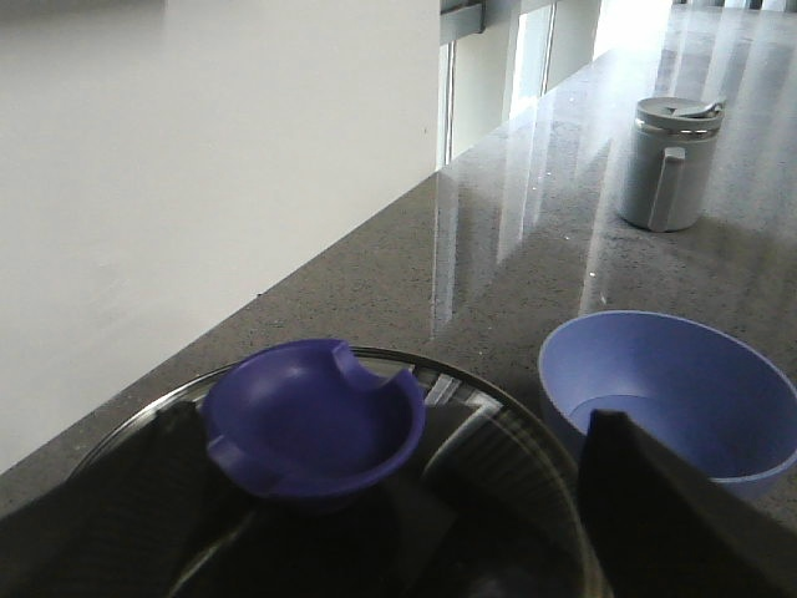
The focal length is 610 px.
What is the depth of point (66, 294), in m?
0.379
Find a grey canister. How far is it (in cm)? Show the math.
Position in the image: (676, 130)
Opposite edges: (655, 231), (682, 98)
Apparent span = √((682 − 655)² + (231 − 98)²) = 136 px
True span ≈ 14.2 cm
Depth = focal length × true span ÷ apparent span = 610 × 14.2 ÷ 136 = 63.7 cm
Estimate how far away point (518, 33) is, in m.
1.505
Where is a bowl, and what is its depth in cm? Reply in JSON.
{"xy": [308, 429], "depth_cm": 17.2}
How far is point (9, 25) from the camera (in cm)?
30.8
